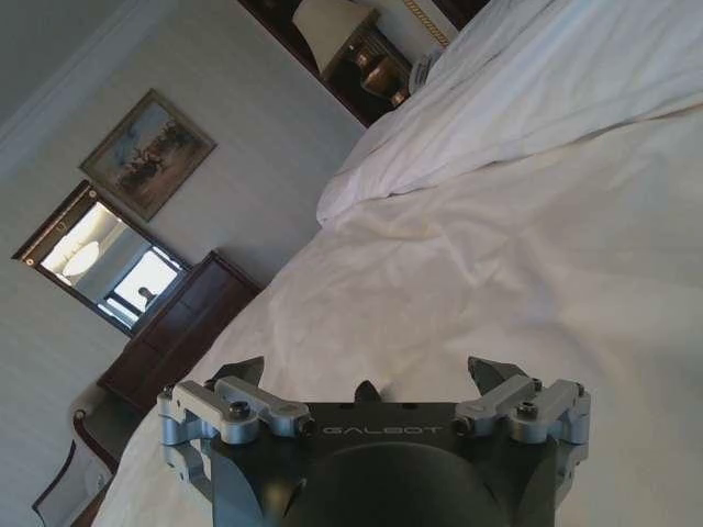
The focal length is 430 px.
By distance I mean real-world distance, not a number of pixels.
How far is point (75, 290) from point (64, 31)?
1753mm

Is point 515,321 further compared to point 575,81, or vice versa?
point 575,81

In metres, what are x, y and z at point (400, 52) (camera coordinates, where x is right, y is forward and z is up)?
(0.296, 2.382, 1.197)

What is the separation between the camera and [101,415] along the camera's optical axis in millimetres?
2788

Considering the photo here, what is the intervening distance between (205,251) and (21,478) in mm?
2142

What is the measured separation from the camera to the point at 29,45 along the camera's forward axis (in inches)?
102.49

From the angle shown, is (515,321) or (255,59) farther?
(255,59)

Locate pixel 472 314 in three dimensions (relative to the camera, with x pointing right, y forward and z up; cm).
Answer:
(10.1, 34.6, -3.8)

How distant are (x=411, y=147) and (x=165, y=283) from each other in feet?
9.80

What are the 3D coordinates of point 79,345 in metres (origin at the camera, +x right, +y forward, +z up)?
(-2.005, 3.201, -0.588)

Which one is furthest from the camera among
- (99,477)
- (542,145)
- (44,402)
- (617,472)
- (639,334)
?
(44,402)

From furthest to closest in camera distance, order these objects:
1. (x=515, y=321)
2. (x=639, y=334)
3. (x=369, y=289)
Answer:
(x=369, y=289) > (x=515, y=321) > (x=639, y=334)

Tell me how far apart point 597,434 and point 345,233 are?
2.726ft

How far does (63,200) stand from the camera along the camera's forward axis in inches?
122.55

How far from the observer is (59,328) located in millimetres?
3161

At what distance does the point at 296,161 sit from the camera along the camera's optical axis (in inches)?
137.14

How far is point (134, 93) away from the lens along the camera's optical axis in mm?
3177

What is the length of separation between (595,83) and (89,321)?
3.60 meters

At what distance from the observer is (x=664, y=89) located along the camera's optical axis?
30.7 centimetres

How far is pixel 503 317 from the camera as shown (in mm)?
313

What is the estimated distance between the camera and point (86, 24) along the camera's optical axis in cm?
288.8

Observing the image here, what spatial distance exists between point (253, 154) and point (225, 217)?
550 mm

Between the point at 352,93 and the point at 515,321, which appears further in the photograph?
the point at 352,93
